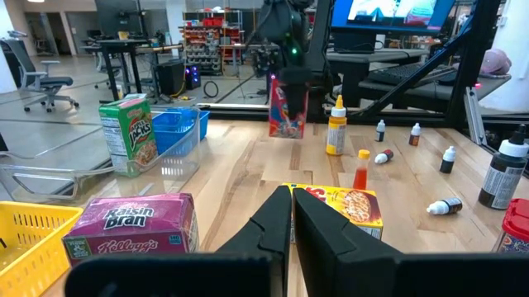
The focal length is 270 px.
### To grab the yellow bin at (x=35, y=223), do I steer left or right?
left

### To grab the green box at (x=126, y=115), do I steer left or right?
left

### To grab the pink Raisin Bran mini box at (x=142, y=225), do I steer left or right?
left

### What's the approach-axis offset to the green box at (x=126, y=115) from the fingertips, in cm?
34.0 cm

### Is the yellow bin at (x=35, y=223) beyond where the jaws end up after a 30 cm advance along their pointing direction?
no

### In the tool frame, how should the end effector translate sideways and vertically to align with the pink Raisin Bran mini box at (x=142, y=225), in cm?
left 9.3 cm / down 5.1 cm

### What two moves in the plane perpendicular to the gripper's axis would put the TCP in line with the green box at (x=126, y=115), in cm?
left 24.7 cm / down 4.1 cm

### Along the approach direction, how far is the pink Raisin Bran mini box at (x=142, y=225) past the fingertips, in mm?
52 mm

